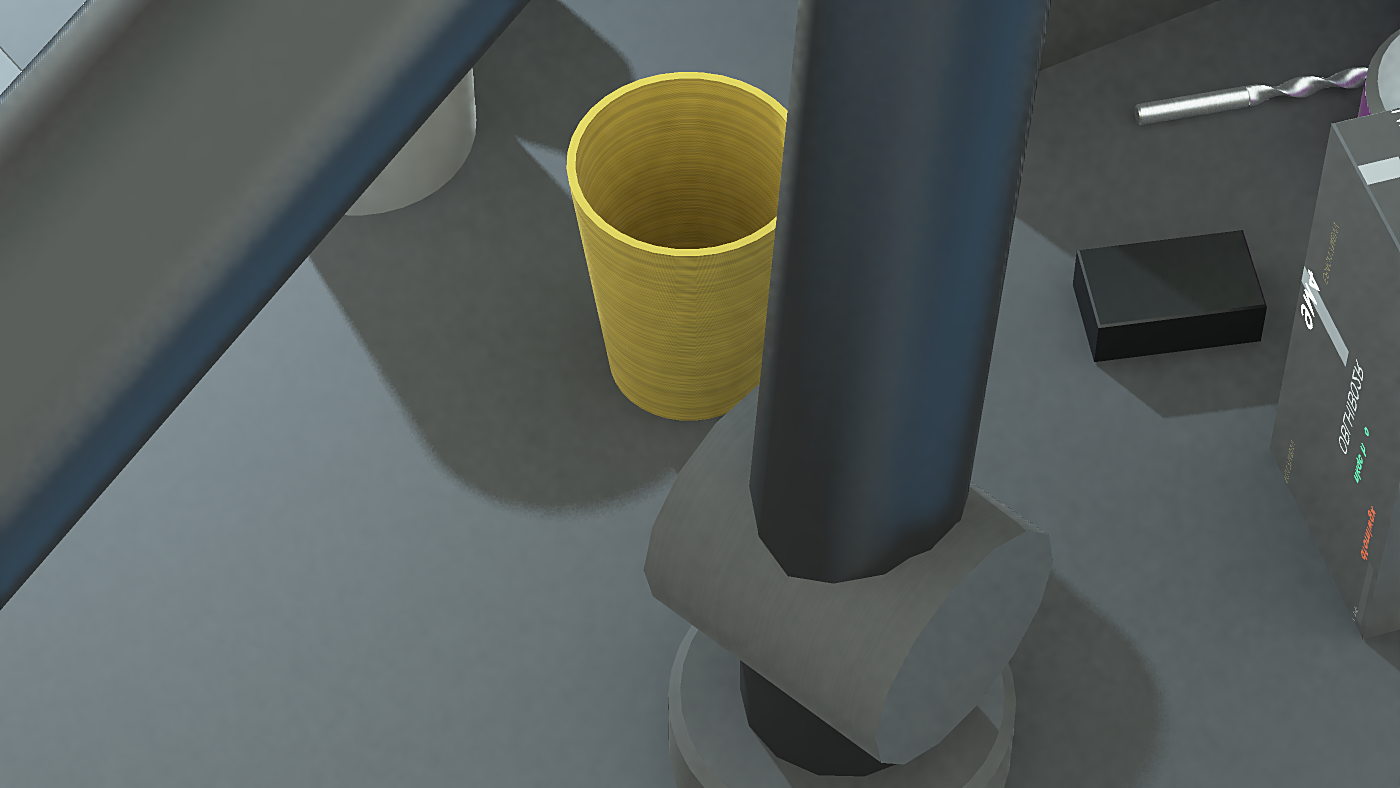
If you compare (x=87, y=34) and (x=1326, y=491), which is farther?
(x=1326, y=491)

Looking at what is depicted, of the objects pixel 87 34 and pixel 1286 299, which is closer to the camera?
pixel 87 34

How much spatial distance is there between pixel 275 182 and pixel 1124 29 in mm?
789

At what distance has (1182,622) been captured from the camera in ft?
4.435

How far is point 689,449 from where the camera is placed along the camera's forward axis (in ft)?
4.583

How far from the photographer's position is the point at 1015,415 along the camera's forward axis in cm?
140.6

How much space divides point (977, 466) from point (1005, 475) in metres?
0.010

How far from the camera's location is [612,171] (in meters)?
1.375

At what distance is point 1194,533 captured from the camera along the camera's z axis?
1375 millimetres

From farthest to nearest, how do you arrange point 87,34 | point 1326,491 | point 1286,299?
point 1286,299
point 1326,491
point 87,34

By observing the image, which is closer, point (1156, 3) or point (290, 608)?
point (290, 608)

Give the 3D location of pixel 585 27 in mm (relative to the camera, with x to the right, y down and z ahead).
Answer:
(-44, -141, 1521)

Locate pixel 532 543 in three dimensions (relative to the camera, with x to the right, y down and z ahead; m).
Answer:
(-0.058, 0.052, 1.372)

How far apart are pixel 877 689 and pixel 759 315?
0.214 m

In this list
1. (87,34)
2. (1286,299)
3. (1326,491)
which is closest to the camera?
(87,34)

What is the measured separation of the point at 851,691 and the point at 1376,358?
0.213 metres

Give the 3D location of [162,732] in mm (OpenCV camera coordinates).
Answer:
(-181, 114, 1325)

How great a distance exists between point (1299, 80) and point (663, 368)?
0.290m

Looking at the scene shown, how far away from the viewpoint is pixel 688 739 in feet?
4.208

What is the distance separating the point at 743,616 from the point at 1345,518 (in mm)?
240

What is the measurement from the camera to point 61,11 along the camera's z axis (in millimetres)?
1526

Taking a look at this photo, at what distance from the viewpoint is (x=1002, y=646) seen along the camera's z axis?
48.99 inches

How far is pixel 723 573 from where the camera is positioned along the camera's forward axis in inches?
47.66
